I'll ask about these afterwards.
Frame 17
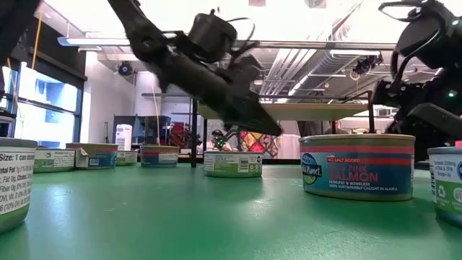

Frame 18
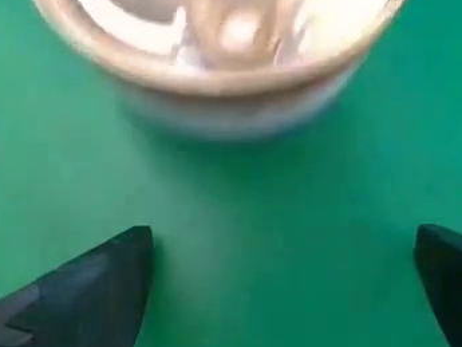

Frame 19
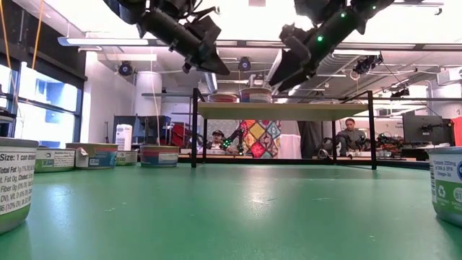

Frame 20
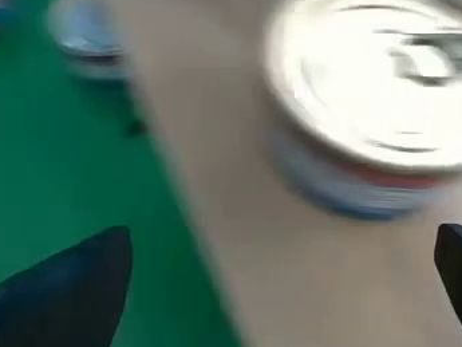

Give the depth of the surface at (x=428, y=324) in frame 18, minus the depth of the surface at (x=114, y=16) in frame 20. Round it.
-4 inches
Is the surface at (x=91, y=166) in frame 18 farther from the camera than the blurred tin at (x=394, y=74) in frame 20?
Nope
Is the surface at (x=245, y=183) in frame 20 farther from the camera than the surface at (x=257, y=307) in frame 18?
Yep
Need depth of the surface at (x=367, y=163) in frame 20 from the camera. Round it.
5 inches
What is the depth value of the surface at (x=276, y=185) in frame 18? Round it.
5 inches
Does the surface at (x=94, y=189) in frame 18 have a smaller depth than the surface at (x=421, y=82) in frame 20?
Yep
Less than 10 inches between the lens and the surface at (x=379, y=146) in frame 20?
Yep
